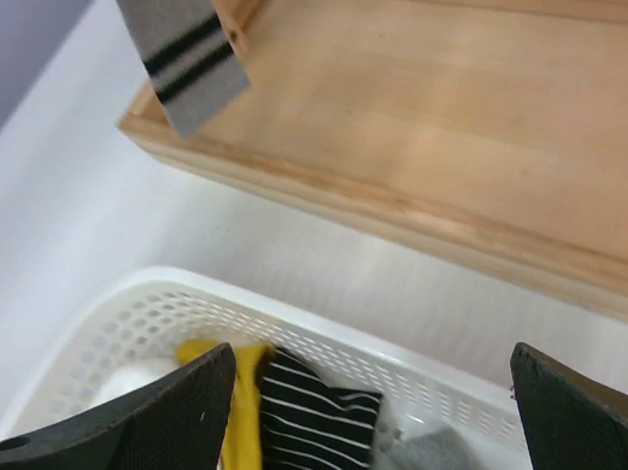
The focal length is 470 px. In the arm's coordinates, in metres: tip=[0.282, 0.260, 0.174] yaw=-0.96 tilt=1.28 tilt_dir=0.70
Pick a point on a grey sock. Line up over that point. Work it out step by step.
Grey sock: at (436, 466)
Where the gripper would land: (440, 415)
Error right in the image: about -0.005 m
Error up in the image: about -0.028 m
Image right, in the arm's axes = (cos(yaw), sin(yaw)) = (cos(-0.96), sin(-0.96)) = (0.574, -0.819)
Image up, in the arm's axes = (-sin(yaw), cos(yaw)) = (0.819, 0.574)
Move = error right * image right + error up * image up = -0.005 * (0.574, -0.819) + (-0.028) * (0.819, 0.574) = (-0.026, -0.012) m
Target = tip + move = (0.282, 0.260) + (-0.026, -0.012) = (0.256, 0.248) m
Length of the move = sqrt((-0.026)^2 + (-0.012)^2) = 0.029 m
Lined up already (within 0.02 m)? 0.029 >= 0.02, so no
